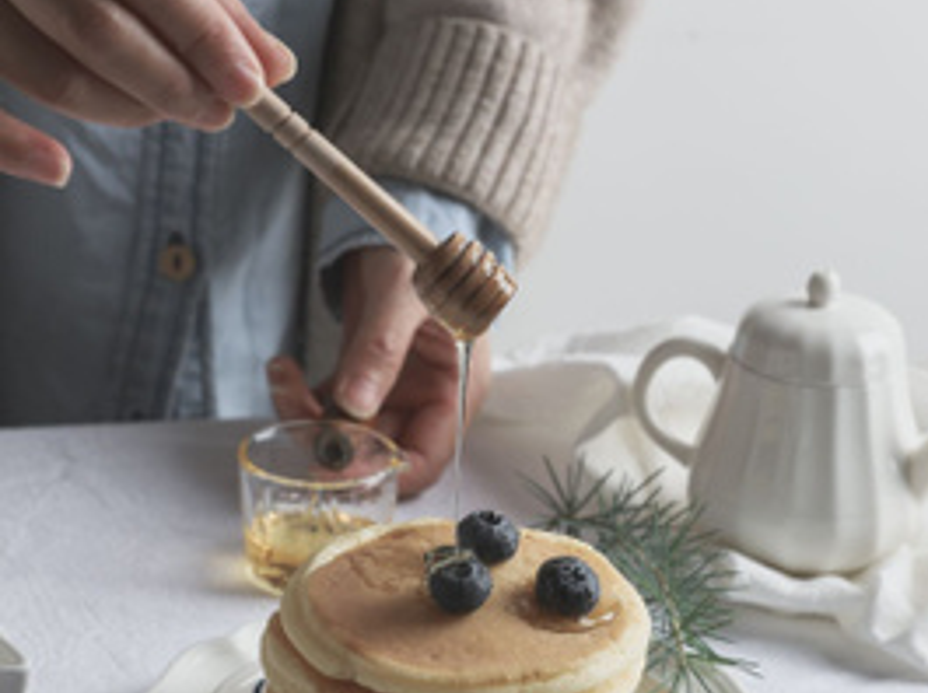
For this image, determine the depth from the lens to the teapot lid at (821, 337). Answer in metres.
Approximately 0.980 metres

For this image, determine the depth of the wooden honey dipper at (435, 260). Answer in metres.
Approximately 0.865 metres

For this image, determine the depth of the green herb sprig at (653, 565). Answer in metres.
Approximately 0.949 metres

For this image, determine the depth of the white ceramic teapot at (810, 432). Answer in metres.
Approximately 0.983 metres

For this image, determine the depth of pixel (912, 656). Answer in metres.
Approximately 0.942 metres

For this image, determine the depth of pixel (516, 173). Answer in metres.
Approximately 1.131 metres

